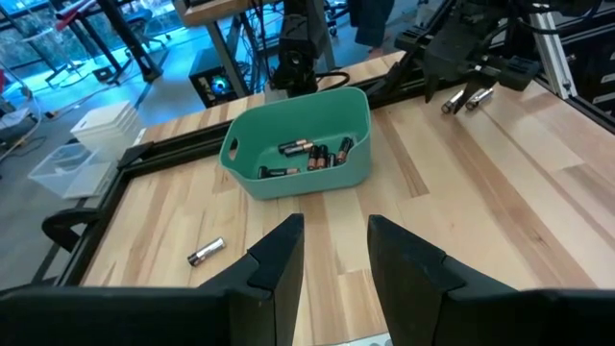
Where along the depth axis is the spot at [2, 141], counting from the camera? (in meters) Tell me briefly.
The spot at [2, 141] appears at a camera distance of 3.127 meters.

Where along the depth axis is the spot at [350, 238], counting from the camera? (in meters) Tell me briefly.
The spot at [350, 238] appears at a camera distance of 0.366 meters.

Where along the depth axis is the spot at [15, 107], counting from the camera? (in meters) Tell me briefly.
The spot at [15, 107] appears at a camera distance of 3.657 meters.

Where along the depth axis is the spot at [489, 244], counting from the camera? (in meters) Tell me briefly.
The spot at [489, 244] appears at a camera distance of 0.318 meters.

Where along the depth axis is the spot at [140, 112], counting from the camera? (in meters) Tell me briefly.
The spot at [140, 112] appears at a camera distance of 2.957 meters.

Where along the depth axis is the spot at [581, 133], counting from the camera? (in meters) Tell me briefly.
The spot at [581, 133] appears at a camera distance of 0.387 meters.

